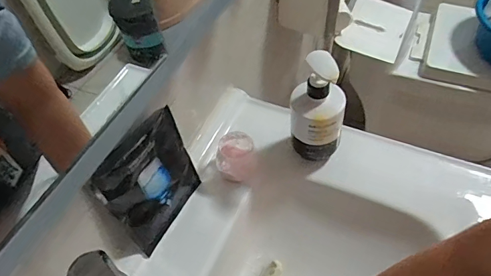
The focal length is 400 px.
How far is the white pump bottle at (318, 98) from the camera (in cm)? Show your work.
Endpoints: (327, 51), (309, 160)
Actual size ≈ 15.7 cm
Size in pixels = √((327 - 309)² + (160 - 51)²) = 110 px
Distance = focal length · actual size / size in pixels = 400 · 15.7 / 110 = 57.1 cm
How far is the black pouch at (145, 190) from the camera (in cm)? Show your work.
Endpoints: (92, 190), (175, 121)
Actual size ≈ 14.2 cm
Size in pixels = √((175 - 92)² + (190 - 121)²) = 108 px
Distance = focal length · actual size / size in pixels = 400 · 14.2 / 108 = 52.6 cm
